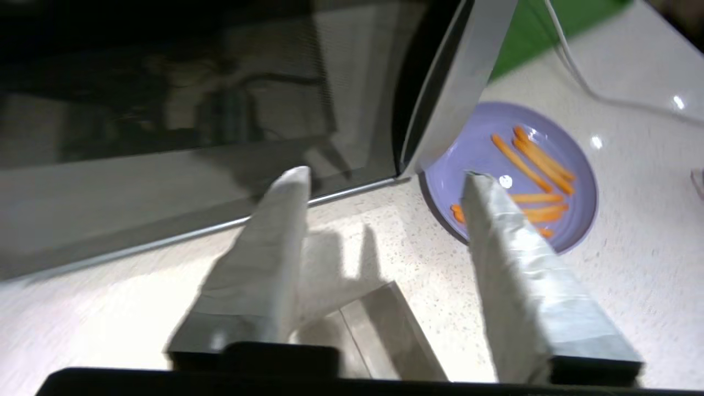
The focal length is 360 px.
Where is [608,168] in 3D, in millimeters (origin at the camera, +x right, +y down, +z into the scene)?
(302, -36, 417)

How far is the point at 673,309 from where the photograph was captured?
0.36 m

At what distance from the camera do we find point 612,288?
0.37m

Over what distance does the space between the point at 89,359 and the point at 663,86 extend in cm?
72.2

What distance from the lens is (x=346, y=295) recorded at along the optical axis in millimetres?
344

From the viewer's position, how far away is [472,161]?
41.1 cm

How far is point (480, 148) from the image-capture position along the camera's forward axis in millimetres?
419

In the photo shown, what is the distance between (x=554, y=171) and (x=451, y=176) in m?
0.12

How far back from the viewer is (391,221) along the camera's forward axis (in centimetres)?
37.9

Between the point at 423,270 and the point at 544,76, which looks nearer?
the point at 423,270

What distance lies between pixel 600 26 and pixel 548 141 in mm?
238

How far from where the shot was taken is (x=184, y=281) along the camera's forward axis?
335mm

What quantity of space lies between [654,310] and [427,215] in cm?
25.0

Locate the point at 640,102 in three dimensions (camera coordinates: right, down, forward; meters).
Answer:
(0.374, -0.125, 0.456)

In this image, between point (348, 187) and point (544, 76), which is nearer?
point (348, 187)

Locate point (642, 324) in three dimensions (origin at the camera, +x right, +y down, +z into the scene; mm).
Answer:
(293, 128, 356)

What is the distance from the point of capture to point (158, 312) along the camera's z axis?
322 millimetres

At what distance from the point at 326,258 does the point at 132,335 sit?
18.5 cm

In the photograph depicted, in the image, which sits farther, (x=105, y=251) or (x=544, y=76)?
(x=544, y=76)

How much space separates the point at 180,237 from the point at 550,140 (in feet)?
1.38

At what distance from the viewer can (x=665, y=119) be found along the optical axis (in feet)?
1.47
